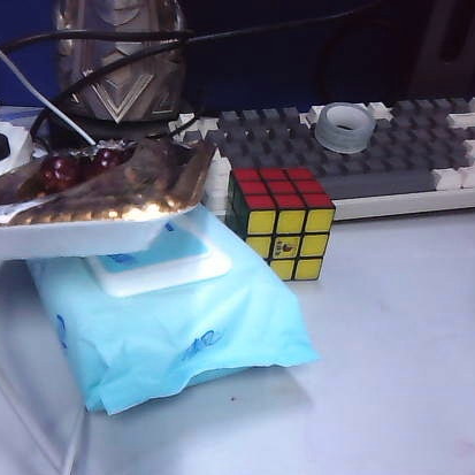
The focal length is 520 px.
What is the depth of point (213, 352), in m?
0.25
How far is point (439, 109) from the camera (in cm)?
45.7
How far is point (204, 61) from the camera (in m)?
0.57
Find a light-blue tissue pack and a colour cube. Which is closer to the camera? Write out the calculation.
Light-blue tissue pack: at (136, 350), depth: about 24.0 cm
Colour cube: at (278, 209), depth: about 31.6 cm
Compare the depths: 24.0 < 31.6
Closer to the camera: light-blue tissue pack
